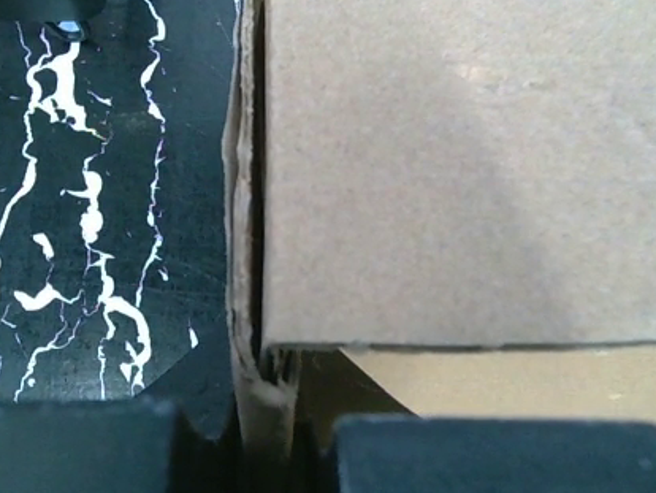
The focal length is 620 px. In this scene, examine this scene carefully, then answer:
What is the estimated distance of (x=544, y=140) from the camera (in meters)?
0.069

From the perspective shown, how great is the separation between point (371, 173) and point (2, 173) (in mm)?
215

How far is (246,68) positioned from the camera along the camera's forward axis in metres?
0.075

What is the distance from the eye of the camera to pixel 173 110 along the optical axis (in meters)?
0.244

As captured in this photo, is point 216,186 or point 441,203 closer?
point 441,203

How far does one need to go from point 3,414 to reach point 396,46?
0.197 feet

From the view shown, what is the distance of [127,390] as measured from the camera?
0.221 meters

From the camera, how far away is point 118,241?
0.232 meters

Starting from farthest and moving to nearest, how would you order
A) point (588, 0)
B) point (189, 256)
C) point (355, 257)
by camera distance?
point (189, 256) > point (588, 0) > point (355, 257)

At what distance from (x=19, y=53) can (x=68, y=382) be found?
0.135 meters

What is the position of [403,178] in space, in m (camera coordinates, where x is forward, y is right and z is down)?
(0.065, 0.008, -0.007)

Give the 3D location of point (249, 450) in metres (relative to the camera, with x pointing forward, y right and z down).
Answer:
(0.061, -0.008, 0.020)

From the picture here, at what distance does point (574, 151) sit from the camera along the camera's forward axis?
6.8 cm

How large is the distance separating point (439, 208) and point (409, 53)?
22mm

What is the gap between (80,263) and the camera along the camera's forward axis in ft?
0.752

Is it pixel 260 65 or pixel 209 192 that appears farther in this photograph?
pixel 209 192

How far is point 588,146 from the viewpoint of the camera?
0.069m

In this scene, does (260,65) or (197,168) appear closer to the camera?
(260,65)

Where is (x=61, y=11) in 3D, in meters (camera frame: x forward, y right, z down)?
(0.218, -0.099, -0.087)

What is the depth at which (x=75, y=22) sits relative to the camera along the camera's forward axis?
9.58 inches

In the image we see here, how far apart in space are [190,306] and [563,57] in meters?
0.180

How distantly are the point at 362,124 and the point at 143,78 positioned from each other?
20.2 cm

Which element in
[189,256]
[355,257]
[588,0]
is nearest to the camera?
[355,257]
